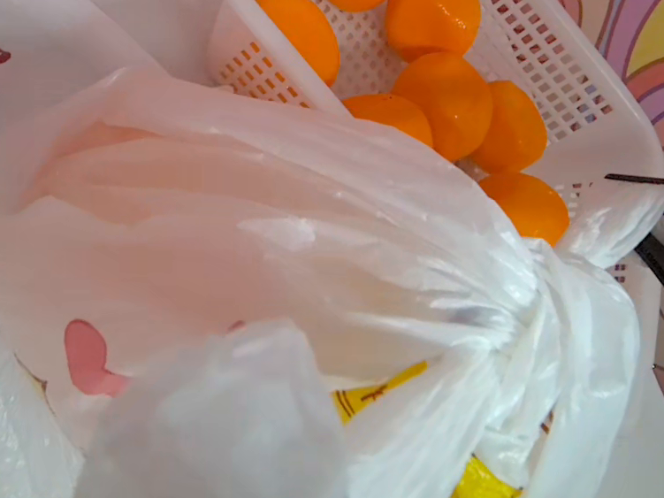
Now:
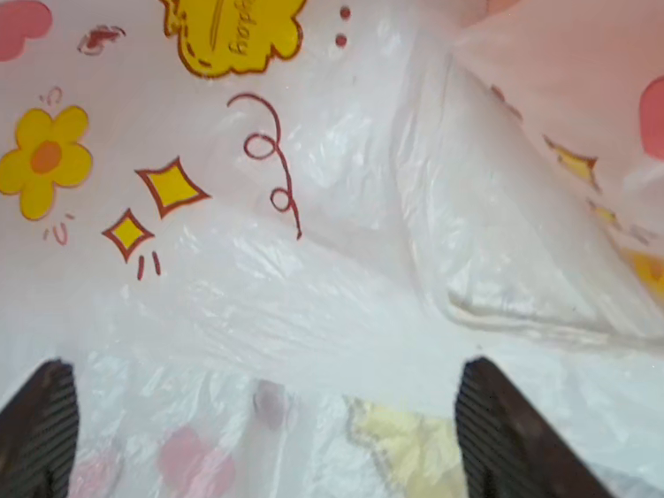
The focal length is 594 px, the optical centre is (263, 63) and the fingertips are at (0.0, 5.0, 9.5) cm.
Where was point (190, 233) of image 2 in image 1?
out of view
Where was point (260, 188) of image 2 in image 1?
out of view
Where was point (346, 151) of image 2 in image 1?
out of view
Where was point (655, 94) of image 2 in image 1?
[72, 333]
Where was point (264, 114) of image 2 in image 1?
out of view
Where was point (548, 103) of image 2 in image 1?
[15, 321]
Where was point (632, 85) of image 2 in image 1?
[61, 320]
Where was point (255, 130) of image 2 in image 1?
out of view
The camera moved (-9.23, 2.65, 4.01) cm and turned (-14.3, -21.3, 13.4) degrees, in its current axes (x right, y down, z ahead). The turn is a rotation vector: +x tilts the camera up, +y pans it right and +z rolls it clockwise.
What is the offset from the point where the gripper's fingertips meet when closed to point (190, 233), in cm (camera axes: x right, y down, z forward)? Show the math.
In image 1: out of view, so can't triangulate
Depth by eye ≈ 24.0 cm
Right of the camera ≈ -3.0 cm
Down from the camera ≈ 6.4 cm
Offset = (right, down, depth) - fingertips = (-3.0, 6.4, 24.0) - (0.0, 5.0, 9.5) = (-3.0, 1.4, 14.5) cm
Between the fingers? no
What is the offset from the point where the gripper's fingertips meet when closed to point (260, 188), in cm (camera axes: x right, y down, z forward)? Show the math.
In image 1: out of view, so can't triangulate
Depth by eye ≈ 25.0 cm
Right of the camera ≈ -0.2 cm
Down from the camera ≈ 4.9 cm
Offset = (right, down, depth) - fingertips = (-0.2, 4.9, 25.0) - (0.0, 5.0, 9.5) = (-0.2, -0.1, 15.5) cm
Between the fingers? no
